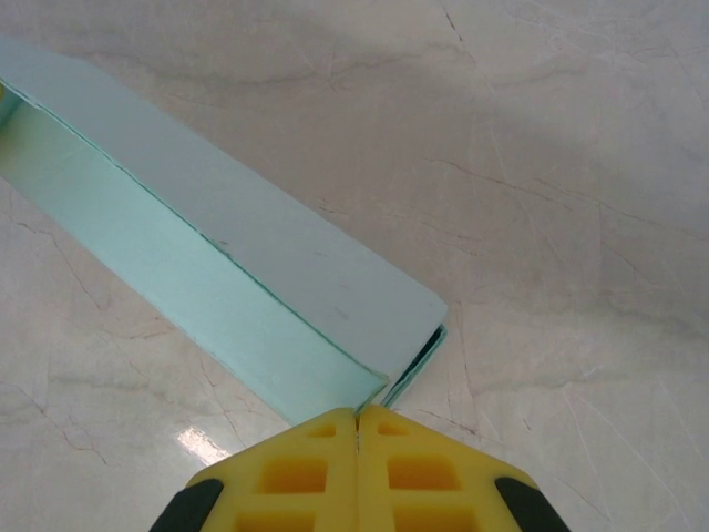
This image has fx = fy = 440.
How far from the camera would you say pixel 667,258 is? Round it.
0.19 m.
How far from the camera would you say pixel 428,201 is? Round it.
0.21 m.
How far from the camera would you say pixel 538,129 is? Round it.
0.20 m.
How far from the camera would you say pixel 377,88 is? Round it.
0.23 m.
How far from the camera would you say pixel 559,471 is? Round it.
0.18 m.
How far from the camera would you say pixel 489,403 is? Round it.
0.19 m.
